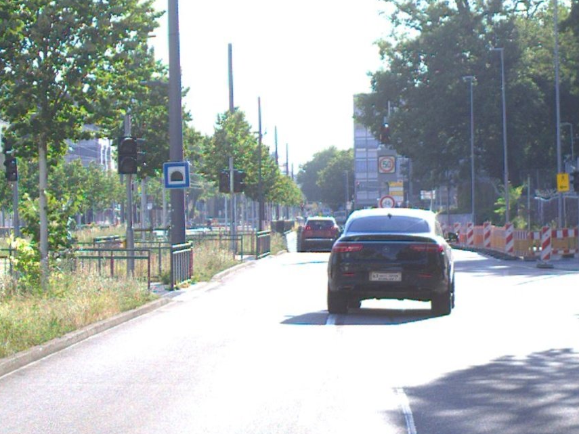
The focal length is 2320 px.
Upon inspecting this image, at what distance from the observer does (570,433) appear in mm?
16945

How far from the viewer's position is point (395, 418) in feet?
59.3

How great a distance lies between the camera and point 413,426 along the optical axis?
57.1 ft

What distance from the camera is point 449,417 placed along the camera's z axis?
18.4 m

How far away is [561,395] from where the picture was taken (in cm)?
2033

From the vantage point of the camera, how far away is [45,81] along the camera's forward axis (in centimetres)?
3602

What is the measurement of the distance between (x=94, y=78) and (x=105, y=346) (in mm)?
9349

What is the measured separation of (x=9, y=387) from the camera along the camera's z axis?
68.0 feet

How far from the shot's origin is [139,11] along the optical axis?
119ft

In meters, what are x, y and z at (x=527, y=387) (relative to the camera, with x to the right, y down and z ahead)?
(2.18, 1.55, 21.26)

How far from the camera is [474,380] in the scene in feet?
73.8

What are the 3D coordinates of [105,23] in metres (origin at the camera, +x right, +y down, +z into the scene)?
(-2.90, -3.04, 36.69)

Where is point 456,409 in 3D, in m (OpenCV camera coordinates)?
(1.36, 1.56, 18.89)
